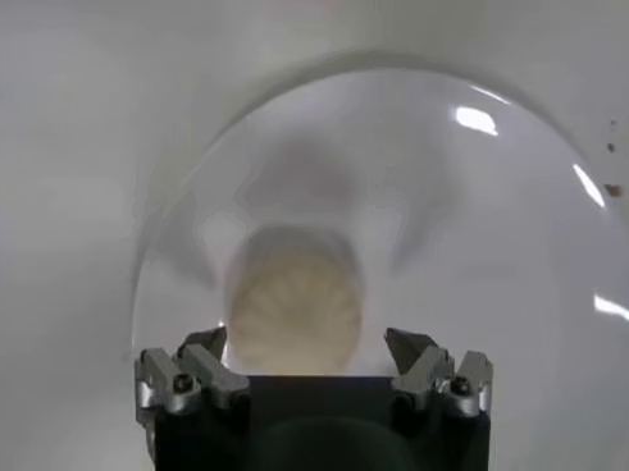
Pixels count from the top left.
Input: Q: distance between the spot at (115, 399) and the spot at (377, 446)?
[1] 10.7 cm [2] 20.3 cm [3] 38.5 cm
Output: [2]
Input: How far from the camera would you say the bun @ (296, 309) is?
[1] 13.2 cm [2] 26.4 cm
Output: [2]
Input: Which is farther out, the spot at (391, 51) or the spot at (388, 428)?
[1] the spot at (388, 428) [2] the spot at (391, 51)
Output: [2]
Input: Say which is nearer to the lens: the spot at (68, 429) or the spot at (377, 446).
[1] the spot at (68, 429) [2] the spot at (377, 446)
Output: [2]
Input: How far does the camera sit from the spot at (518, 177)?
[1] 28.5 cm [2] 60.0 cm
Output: [1]
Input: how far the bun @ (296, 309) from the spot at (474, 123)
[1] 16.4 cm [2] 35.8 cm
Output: [1]
